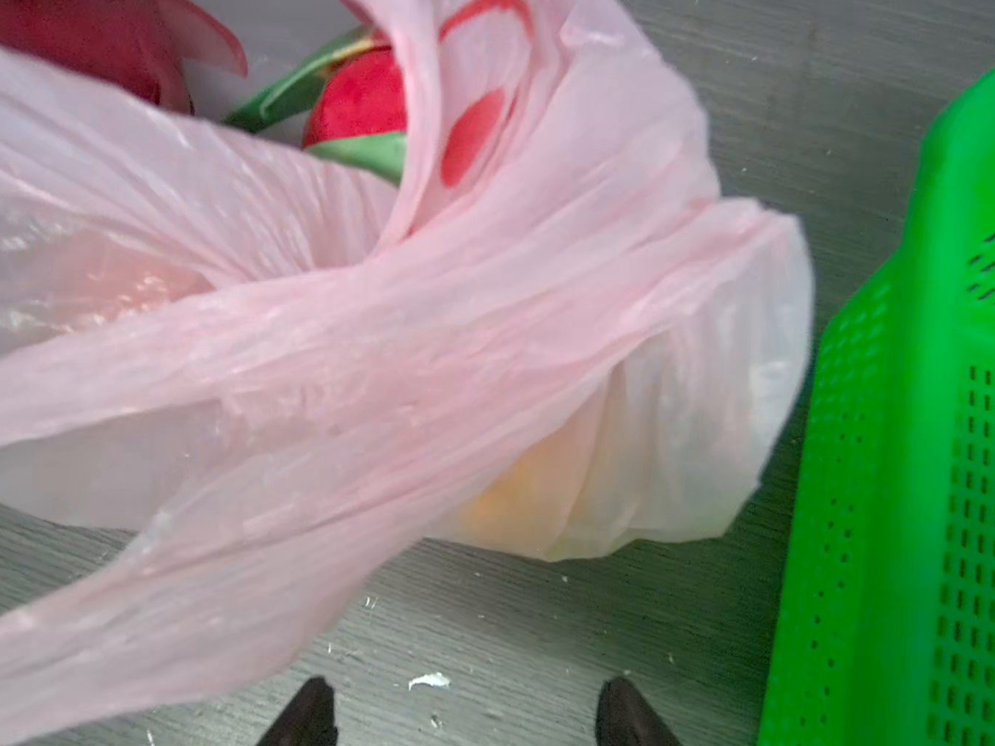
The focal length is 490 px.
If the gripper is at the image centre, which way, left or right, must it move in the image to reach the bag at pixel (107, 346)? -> Left.
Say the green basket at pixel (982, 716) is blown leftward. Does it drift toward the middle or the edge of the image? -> The middle.
